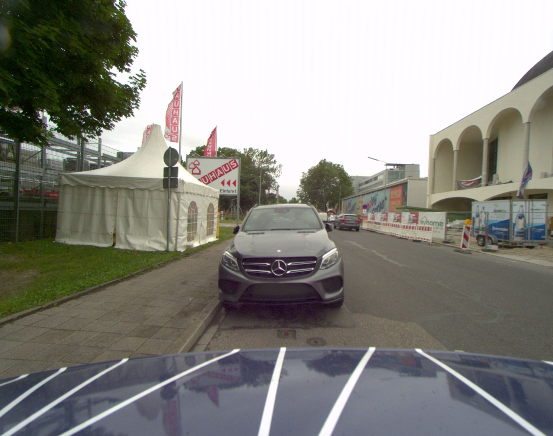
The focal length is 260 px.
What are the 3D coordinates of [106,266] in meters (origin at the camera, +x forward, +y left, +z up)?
(6.62, 4.17, -1.19)

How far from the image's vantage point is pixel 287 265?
352 centimetres

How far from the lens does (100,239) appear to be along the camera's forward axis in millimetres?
8575

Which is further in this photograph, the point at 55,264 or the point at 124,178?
the point at 124,178

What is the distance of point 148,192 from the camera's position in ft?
27.4

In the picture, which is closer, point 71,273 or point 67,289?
point 67,289

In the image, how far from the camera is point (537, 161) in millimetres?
19676

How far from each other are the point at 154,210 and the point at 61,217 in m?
3.02

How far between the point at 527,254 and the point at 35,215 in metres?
20.9

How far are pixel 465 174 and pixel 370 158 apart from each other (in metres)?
11.5

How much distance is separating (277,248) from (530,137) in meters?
26.9

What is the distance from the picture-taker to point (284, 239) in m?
4.68

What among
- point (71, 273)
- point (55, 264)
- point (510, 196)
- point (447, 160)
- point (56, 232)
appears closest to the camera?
point (71, 273)

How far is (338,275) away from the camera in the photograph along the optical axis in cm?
367

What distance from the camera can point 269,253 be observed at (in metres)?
3.84

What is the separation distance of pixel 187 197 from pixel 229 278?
5922 mm

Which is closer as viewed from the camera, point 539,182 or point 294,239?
point 294,239

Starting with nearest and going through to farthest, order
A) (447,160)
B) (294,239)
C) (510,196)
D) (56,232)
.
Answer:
(294,239), (56,232), (510,196), (447,160)

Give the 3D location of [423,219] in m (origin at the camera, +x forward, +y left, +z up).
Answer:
(19.17, -10.88, -0.09)

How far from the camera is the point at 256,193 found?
60.7m

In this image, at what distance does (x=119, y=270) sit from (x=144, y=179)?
137 inches

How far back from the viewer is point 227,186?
2032cm

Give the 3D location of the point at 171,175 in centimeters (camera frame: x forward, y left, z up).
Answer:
(820, 322, 129)
